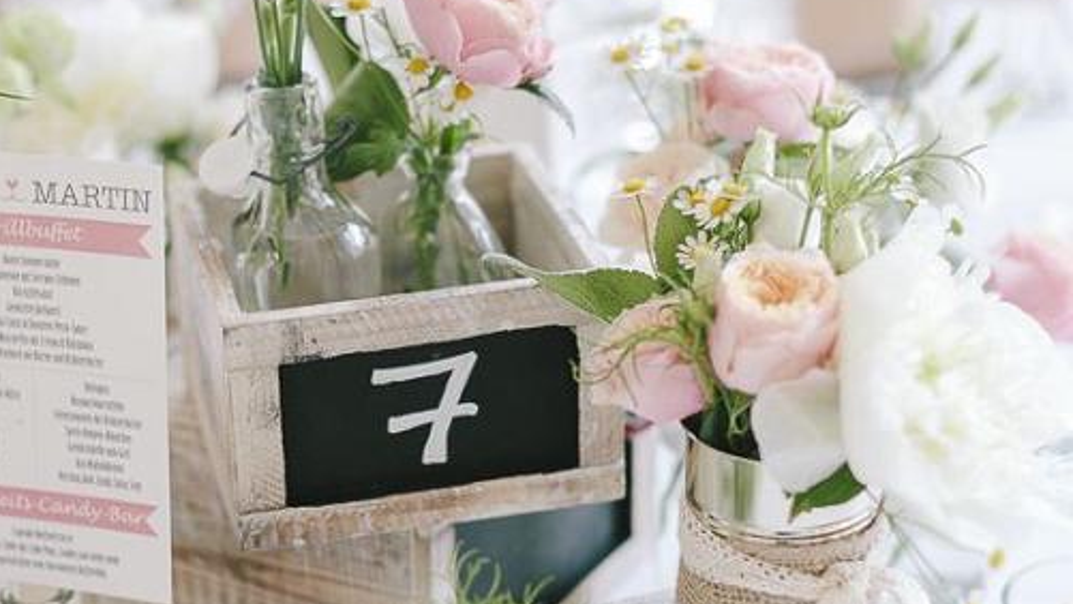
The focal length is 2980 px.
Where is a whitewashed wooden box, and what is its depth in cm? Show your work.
Position in the image: (369, 380)
Edge pixels: (198, 401), (575, 371)
Span in pixels = √((575 - 198)² + (401 - 371)²) = 378 px
Physical span ≈ 13.2 cm
Depth = focal length × physical span / span in pixels = 2980 × 13.2 / 378 = 104.1 cm
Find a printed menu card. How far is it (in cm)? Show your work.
Position in the image: (35, 369)
Edge pixels: (9, 155), (61, 583)
Span in pixels = √((61 - 9)² + (583 - 155)²) = 431 px
Physical span ≈ 14.5 cm
Depth = focal length × physical span / span in pixels = 2980 × 14.5 / 431 = 100.3 cm
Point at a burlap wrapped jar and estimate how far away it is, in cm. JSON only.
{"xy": [733, 592], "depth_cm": 96.4}
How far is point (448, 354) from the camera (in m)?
1.032
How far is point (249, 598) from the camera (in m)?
1.118
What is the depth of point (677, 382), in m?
0.932
